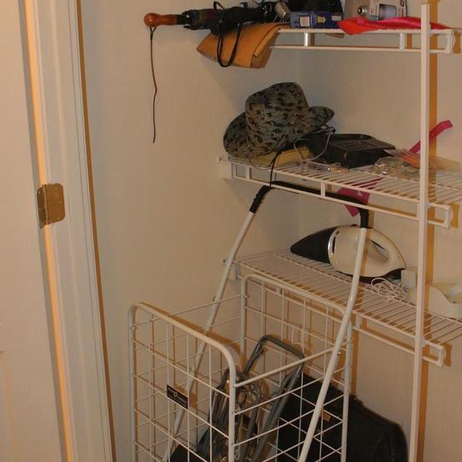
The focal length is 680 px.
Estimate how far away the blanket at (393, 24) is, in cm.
156.4
